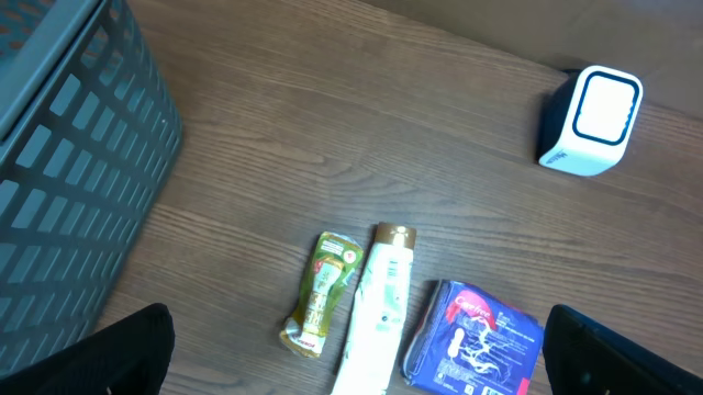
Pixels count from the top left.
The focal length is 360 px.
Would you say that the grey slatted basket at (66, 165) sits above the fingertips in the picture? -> Yes.
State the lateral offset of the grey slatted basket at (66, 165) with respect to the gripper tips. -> 19.5 centimetres left to line up with the grey slatted basket.
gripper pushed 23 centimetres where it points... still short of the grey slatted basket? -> no
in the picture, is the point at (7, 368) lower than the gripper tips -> Yes.
